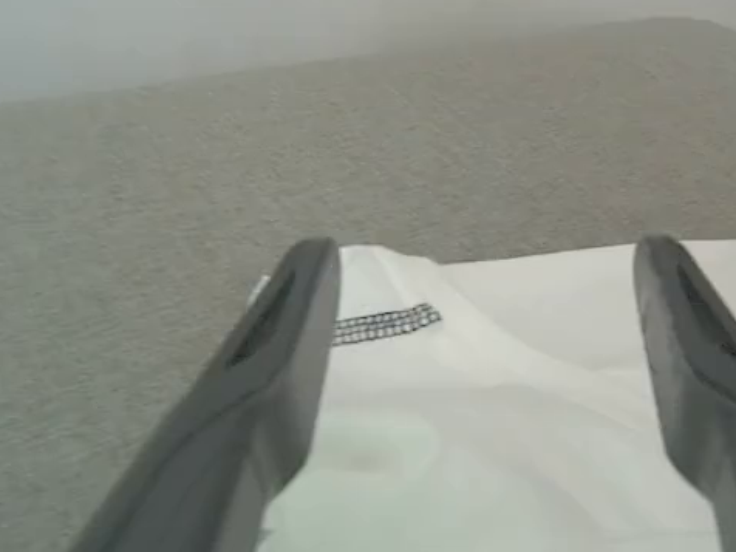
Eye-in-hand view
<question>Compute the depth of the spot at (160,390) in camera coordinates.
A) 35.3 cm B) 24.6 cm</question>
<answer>B</answer>
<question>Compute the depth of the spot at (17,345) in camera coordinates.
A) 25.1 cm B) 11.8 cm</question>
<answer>A</answer>
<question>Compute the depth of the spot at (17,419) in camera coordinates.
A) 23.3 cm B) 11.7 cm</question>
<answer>A</answer>
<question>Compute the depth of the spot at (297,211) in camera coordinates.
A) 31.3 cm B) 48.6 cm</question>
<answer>A</answer>
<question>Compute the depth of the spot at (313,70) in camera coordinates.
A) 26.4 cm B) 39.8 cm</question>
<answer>B</answer>
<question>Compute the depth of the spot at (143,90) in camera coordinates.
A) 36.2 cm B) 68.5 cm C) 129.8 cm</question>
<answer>A</answer>
